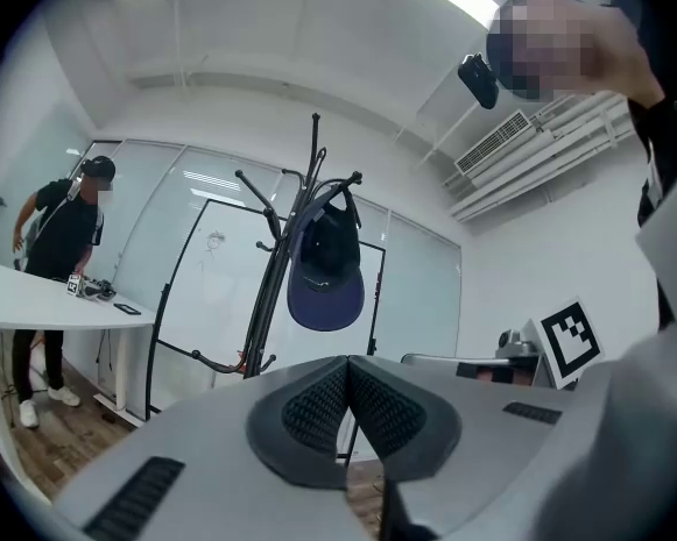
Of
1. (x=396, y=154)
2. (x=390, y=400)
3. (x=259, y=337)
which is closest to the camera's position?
(x=390, y=400)

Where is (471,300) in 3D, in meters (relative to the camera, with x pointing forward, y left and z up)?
(1.858, -1.666, -0.388)

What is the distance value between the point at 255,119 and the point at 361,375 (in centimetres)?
256.5

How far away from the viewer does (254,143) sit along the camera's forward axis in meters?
1.51

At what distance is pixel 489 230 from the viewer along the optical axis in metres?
1.89

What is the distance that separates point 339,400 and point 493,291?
2384 millimetres

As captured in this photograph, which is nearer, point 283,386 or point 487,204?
point 283,386

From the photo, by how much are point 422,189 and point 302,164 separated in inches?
60.37

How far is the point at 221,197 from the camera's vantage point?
1.31m

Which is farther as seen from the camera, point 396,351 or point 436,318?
point 436,318

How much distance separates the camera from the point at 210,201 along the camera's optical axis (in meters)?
0.92

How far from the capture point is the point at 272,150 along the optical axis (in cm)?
154.9

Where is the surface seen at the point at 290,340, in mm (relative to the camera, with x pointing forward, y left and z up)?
(877, 253, -367)

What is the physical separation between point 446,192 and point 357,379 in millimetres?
2899

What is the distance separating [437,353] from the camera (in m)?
1.59

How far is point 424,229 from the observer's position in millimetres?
1884

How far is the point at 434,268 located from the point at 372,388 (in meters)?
2.01

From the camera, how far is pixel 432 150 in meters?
1.66

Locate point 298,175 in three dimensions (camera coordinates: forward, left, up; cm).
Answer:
(53.5, 13.4, 31.6)

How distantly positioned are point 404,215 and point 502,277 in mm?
1378

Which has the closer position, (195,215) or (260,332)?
(260,332)

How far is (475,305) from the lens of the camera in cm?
186.3

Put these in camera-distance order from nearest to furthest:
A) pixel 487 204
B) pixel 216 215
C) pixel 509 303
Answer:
pixel 216 215, pixel 509 303, pixel 487 204
